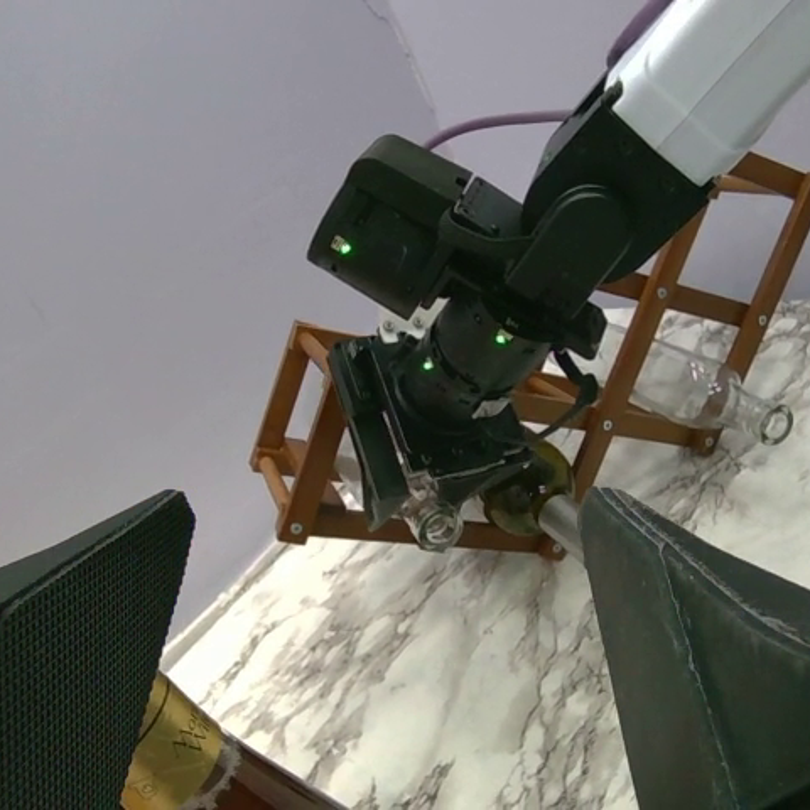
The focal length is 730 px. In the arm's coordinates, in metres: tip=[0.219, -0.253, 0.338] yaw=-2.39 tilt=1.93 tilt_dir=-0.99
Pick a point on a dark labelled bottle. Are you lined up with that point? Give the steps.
Dark labelled bottle: pixel (196, 772)
Spot straight below the gripper: below the image
Error right in the image ~ -0.084 m
Error up in the image ~ 0.004 m
Image right, in the arm's axes = (cos(yaw), sin(yaw)) = (cos(-2.39), sin(-2.39)) = (-0.731, -0.683)
Image up, in the arm's axes = (-sin(yaw), cos(yaw)) = (0.683, -0.731)
Move = error right * image right + error up * image up = -0.084 * (-0.731, -0.683) + 0.004 * (0.683, -0.731) = (0.064, 0.054) m
Target = tip + move = (0.219, -0.253) + (0.064, 0.054) = (0.283, -0.199) m
Length of the move = sqrt(0.064**2 + 0.054**2) = 0.084 m
Lined up (within 0.02 m)? 0.084 >= 0.02, so no
